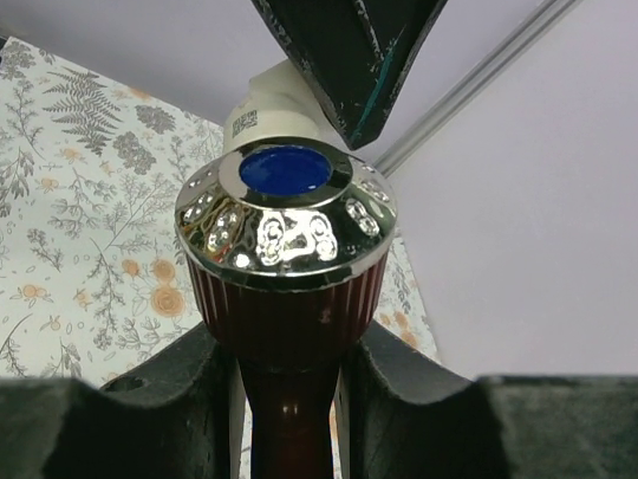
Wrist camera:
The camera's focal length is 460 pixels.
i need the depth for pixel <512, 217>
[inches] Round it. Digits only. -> 29
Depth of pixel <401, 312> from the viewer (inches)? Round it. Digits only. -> 31
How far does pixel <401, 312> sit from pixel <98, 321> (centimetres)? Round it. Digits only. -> 48
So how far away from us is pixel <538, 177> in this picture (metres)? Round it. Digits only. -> 0.72
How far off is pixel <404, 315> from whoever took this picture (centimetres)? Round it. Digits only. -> 78
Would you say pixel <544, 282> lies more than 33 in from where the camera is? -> nope
